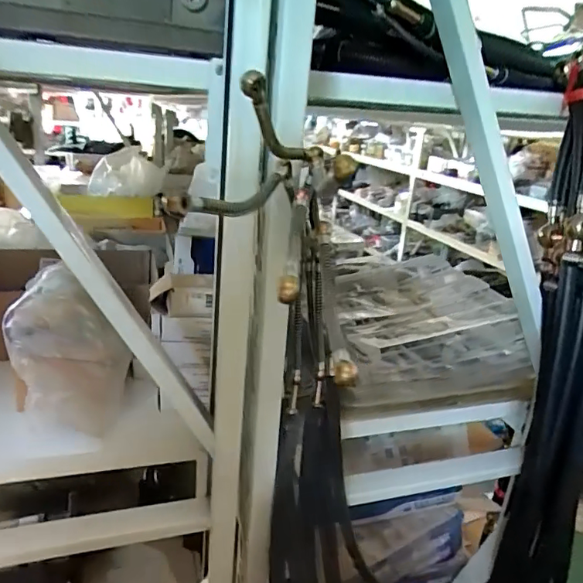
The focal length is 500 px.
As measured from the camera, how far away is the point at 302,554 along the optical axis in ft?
2.04

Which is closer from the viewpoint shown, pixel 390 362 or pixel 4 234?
pixel 390 362

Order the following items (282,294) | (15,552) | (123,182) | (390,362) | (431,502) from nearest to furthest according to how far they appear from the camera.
1. (282,294)
2. (15,552)
3. (390,362)
4. (431,502)
5. (123,182)

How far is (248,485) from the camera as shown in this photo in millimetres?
530

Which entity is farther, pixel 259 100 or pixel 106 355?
pixel 106 355

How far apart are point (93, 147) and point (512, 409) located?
1.76 m

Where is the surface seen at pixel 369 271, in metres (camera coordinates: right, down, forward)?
(0.124, -0.032, 0.792)

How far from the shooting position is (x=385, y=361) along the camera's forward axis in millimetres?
555

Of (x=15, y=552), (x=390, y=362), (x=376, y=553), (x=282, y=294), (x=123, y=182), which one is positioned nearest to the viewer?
(x=282, y=294)

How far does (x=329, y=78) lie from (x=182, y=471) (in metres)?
0.70

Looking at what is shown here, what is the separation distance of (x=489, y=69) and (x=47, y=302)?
0.49 metres

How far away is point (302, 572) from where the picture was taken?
626 mm

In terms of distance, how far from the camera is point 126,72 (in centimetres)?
37.2

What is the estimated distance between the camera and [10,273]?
0.76 m

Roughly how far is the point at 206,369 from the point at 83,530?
7.57 inches

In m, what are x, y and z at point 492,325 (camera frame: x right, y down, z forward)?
(0.243, 0.041, 0.606)

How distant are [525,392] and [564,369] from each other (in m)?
0.15

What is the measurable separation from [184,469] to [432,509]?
1.354ft

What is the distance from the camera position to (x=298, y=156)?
35.9 cm

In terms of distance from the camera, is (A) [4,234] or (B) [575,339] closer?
(B) [575,339]

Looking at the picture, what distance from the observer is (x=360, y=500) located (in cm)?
55.8

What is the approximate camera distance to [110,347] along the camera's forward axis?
1.739 ft

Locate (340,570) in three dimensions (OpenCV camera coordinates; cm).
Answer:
(6.2, 35.3, 63.4)
